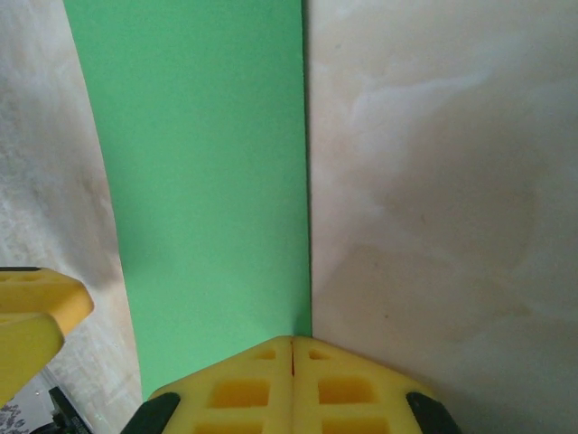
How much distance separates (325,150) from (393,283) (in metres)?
0.03

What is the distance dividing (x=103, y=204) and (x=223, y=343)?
85mm

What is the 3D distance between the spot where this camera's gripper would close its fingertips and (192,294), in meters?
0.04

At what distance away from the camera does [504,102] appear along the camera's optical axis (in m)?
0.05

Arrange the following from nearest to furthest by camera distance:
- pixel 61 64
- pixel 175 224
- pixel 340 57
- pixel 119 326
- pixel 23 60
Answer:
pixel 340 57
pixel 175 224
pixel 61 64
pixel 23 60
pixel 119 326

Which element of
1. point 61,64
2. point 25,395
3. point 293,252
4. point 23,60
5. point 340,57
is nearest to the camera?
point 340,57

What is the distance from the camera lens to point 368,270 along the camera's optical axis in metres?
0.07

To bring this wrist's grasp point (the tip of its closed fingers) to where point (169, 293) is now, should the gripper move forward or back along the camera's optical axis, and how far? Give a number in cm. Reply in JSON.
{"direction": "forward", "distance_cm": 4.0}

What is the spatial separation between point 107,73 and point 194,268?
0.07 meters

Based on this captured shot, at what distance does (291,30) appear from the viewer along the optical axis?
0.07m

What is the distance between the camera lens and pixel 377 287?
70 millimetres

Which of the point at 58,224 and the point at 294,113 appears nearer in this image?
the point at 294,113

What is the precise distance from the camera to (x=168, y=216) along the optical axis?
117 millimetres

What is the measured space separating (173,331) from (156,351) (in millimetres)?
28

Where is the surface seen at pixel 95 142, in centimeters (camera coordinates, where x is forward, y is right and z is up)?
(14.0, -7.7, 3.1)

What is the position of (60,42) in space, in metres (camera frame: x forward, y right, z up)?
(0.133, -0.087, 0.068)

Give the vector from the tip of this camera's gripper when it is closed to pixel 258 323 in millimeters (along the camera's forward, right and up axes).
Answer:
(7, -9, 6)

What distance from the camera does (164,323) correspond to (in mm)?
144

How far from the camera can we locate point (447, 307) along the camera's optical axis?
62 millimetres

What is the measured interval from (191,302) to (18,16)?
0.15m

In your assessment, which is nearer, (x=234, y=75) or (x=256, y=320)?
(x=234, y=75)

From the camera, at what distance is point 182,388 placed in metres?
0.07

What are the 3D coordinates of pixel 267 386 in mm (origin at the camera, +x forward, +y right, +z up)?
(69, -4, -32)

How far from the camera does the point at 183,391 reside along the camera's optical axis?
0.210ft

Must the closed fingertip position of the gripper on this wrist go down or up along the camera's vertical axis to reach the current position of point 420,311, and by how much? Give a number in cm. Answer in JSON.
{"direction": "up", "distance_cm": 1.9}

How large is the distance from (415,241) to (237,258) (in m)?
0.05

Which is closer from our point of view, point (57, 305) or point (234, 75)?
point (234, 75)
